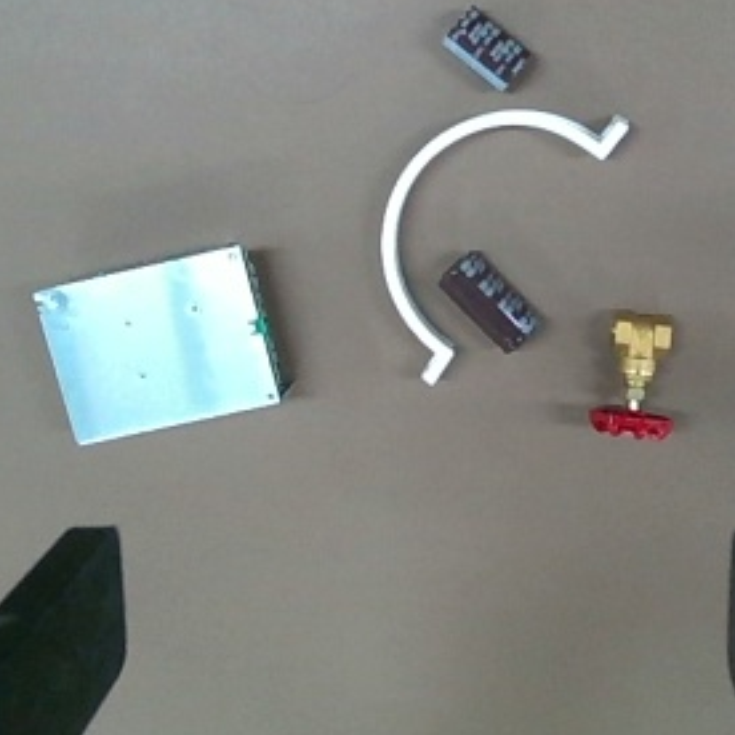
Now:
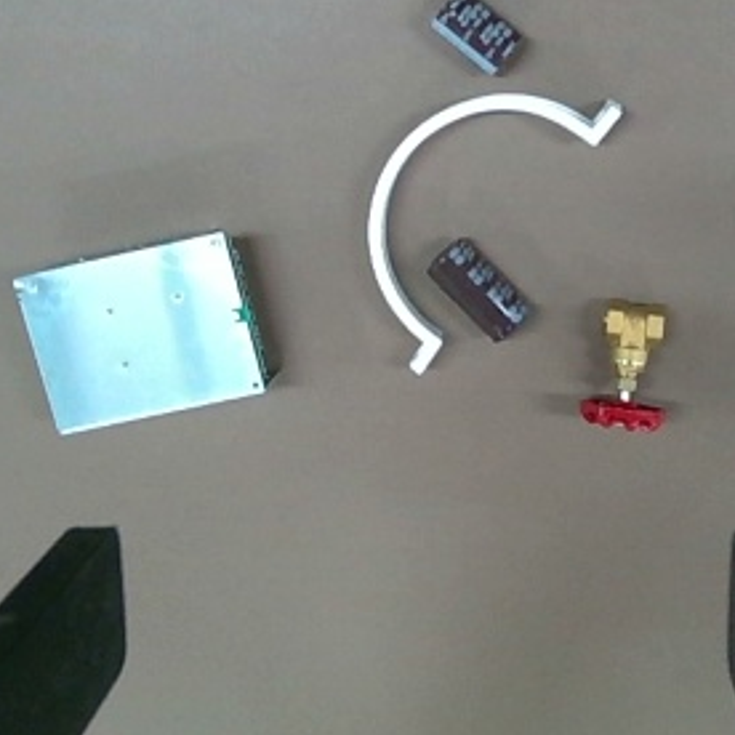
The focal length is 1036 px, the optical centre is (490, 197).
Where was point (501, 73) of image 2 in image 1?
[511, 89]
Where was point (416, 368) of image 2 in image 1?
[428, 379]
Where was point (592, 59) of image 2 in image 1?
[600, 76]
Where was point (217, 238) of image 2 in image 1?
[233, 251]
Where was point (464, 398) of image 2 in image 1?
[475, 408]
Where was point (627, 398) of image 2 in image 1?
[635, 407]
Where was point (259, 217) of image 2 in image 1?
[275, 230]
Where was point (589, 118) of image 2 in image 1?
[597, 133]
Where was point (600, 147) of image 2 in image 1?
[608, 162]
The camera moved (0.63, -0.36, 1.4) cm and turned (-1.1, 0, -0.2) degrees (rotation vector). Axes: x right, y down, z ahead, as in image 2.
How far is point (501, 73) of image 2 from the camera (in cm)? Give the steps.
Match in image 1: (511, 89)
Lens distortion: small
With the camera's turn undone = (511, 89) rotated by (1.1, 0, 0.2) degrees = (511, 69)
Disparity in x = 511 - 501 = 10 px
Pixels from centre = 511 - 490 = 21 px
Depth = (focal length * move right - pixels from centre * move ahead) / disparity = (1036 * 0.63 - 21 * 1.4) / 10 = (652.68 - 29.4) / 10 = 623.28 / 10 = 62.3 cm
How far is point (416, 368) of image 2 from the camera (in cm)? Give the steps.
Match in image 1: (428, 379)
Lens distortion: small
With the camera's turn undone = (428, 379) rotated by (1.1, 0, 0.2) degrees = (428, 358)
Disparity in x = 428 - 416 = 12 px
Pixels from centre = 428 - 490 = -62 px
Depth = (focal length * move right - pixels from centre * move ahead) / disparity = (1036 * 0.63 - (-62) * 1.4) / 12 = (652.68 - (-86.8)) / 12 = 739.48 / 12 = 61.6 cm
